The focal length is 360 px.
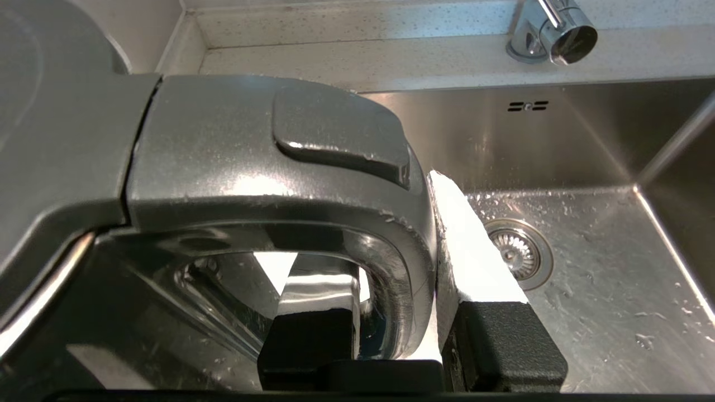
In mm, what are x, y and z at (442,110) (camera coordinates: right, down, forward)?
(104, -119, 449)

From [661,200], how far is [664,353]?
0.746 feet

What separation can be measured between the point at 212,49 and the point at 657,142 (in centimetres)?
61.9

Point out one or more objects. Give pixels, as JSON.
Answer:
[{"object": "electric kettle", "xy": [268, 183]}]

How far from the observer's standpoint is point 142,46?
1.151 feet

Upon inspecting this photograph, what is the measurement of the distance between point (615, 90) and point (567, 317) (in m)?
0.298

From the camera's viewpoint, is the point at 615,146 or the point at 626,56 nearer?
the point at 626,56

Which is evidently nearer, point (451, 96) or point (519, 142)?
point (451, 96)

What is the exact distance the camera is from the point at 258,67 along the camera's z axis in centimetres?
44.0

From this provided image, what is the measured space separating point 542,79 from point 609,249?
0.285 m

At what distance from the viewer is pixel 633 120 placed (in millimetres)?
475

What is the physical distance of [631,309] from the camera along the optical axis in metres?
0.489

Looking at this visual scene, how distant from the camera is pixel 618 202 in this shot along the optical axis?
0.572 meters

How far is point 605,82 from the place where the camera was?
0.429 m

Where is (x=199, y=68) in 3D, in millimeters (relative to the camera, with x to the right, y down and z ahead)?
(-193, -168, 439)

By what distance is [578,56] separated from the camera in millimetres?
369

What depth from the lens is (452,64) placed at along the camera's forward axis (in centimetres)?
44.2

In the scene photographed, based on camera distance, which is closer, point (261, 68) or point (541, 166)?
point (261, 68)
